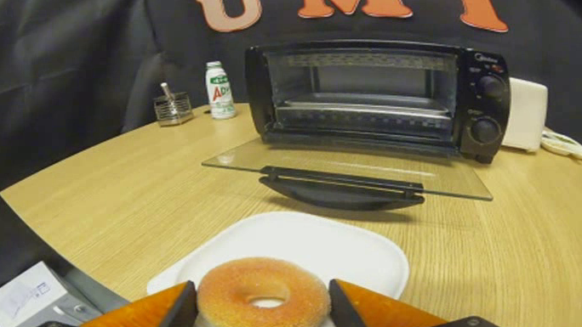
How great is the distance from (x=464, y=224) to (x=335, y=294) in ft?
0.519

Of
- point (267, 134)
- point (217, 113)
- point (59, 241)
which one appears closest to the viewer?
point (59, 241)

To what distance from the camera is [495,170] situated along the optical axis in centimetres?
29.1

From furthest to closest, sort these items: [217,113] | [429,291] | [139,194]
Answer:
[217,113], [139,194], [429,291]

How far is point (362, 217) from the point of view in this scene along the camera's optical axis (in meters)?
0.234

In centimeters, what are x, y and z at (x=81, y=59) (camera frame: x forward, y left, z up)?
(75.5, 76.3, 48.8)

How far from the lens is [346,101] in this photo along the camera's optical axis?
1.477ft

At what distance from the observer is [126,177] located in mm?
371

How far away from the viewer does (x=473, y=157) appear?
0.313 metres

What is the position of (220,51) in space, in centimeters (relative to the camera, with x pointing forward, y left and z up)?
(101.7, 26.8, 52.8)

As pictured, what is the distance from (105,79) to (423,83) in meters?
1.082

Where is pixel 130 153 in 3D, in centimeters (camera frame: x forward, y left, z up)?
(49.3, 31.9, 3.1)

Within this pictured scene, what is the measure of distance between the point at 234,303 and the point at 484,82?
335 mm

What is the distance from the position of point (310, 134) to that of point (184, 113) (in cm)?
46.4

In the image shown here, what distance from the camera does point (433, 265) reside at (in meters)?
0.171

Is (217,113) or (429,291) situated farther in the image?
(217,113)

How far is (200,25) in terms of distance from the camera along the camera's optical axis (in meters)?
0.974

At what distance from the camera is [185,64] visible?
3.601ft

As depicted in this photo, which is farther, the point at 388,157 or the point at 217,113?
the point at 217,113

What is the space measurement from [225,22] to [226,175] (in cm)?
90.6

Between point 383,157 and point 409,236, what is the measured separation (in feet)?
0.538

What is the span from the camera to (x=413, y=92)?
0.452 metres

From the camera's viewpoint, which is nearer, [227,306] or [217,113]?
[227,306]
